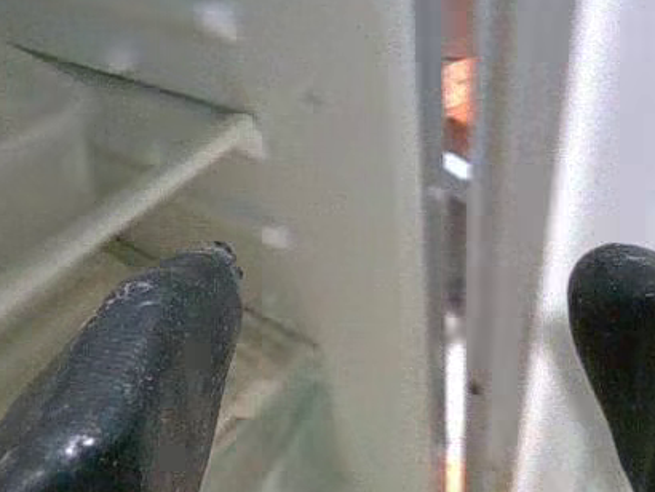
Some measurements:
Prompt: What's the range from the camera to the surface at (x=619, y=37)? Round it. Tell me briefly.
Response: In camera coordinates, the surface at (x=619, y=37) has a depth of 20 cm.

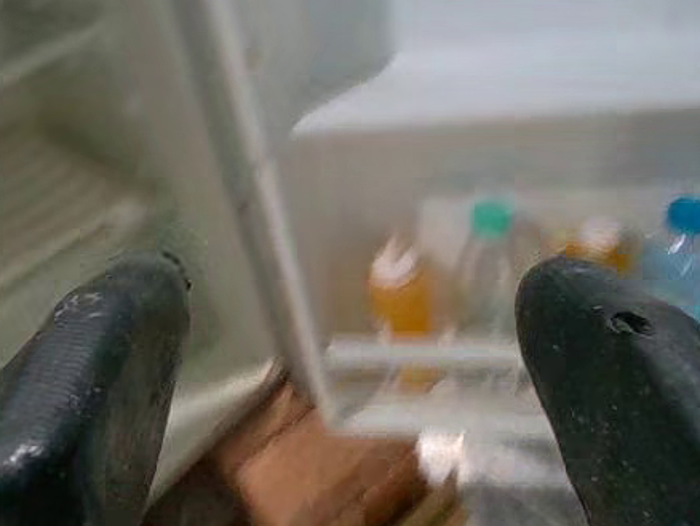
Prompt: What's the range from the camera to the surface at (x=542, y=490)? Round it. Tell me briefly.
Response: In camera coordinates, the surface at (x=542, y=490) has a depth of 91 cm.

